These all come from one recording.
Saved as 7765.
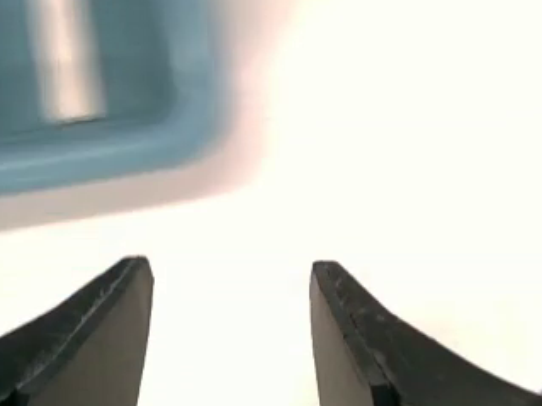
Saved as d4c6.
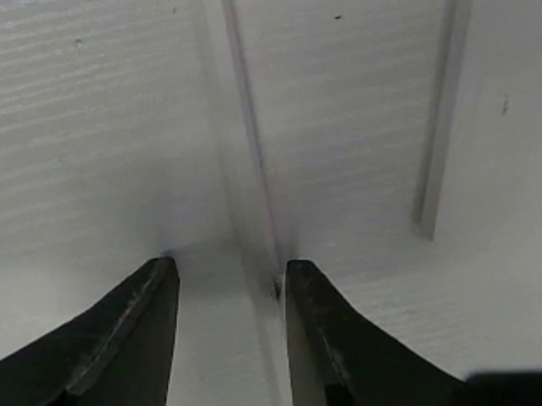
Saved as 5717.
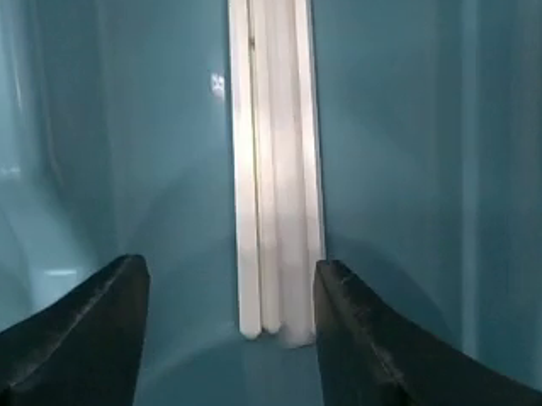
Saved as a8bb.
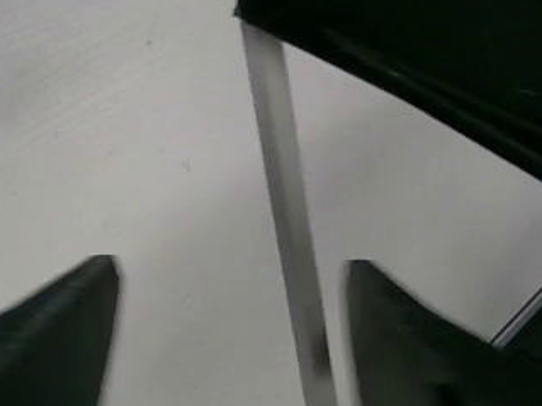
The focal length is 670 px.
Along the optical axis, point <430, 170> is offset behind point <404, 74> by 36.6 centimeters.
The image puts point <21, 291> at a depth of 30.0 centimeters.
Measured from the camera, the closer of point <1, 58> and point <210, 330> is point <1, 58>.
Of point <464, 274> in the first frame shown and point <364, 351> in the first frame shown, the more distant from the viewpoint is point <464, 274> in the first frame shown.
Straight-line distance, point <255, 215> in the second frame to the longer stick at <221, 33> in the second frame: 4.0 centimeters.
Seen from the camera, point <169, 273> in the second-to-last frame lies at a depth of 21.0 centimeters.
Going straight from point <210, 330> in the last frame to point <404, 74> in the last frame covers 28.4 centimeters.
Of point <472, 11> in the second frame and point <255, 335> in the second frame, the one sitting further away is point <255, 335> in the second frame.
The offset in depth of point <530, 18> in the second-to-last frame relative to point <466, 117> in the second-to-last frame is -3.4 centimeters.
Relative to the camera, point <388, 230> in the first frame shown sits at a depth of 38.0 centimeters.
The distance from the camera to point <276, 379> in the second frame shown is 16.5 centimeters.
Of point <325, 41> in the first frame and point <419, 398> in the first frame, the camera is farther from point <325, 41> in the first frame.
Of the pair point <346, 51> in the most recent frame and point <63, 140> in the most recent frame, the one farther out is point <63, 140> in the most recent frame.
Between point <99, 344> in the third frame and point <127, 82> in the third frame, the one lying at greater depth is point <127, 82> in the third frame.
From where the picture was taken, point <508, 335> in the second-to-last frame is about 15.5 centimeters away.
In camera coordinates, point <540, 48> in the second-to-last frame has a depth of 13.2 centimeters.
